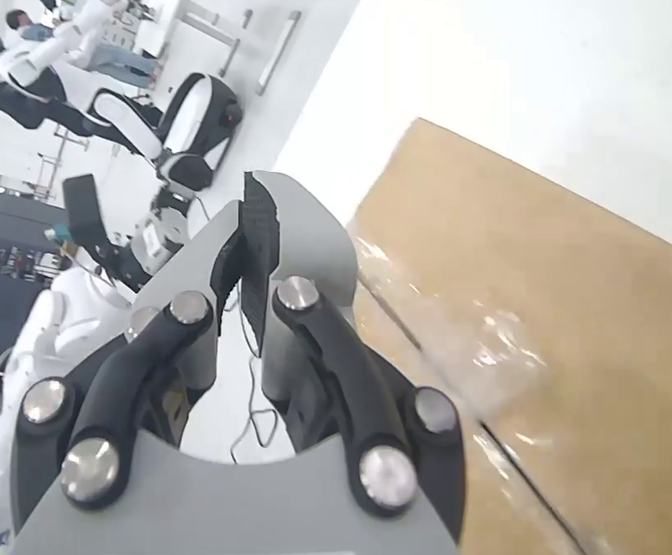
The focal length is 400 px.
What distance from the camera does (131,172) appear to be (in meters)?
3.65

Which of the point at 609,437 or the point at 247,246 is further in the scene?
the point at 609,437

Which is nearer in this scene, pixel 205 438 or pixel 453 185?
pixel 453 185

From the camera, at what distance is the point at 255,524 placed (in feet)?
0.19

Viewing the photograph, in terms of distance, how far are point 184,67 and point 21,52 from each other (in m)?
1.93

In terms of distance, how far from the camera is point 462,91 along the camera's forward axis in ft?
1.50

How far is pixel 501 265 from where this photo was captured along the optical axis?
0.23 m

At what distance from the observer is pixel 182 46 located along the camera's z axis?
3143mm

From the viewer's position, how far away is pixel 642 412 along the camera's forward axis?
0.19 meters

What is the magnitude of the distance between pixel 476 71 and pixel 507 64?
0.112ft

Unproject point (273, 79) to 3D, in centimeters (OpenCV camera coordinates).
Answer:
(-30.6, -99.4, 183.9)

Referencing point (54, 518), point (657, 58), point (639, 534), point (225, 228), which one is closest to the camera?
point (54, 518)

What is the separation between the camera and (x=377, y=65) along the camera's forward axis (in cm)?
56.1

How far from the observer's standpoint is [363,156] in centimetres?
56.2

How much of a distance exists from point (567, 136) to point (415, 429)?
0.39m

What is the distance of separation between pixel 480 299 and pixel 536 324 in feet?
0.10

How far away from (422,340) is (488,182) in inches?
4.03

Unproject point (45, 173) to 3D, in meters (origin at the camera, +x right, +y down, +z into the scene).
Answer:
(-4.769, -1.623, 5.446)

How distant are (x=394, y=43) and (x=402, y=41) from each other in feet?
0.05

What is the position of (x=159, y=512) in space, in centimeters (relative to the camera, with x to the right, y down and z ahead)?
(-2.5, 3.3, 5.6)

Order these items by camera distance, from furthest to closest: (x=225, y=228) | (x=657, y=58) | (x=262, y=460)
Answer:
(x=262, y=460), (x=657, y=58), (x=225, y=228)

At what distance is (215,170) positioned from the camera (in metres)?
2.18

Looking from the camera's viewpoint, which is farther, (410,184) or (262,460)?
(262,460)
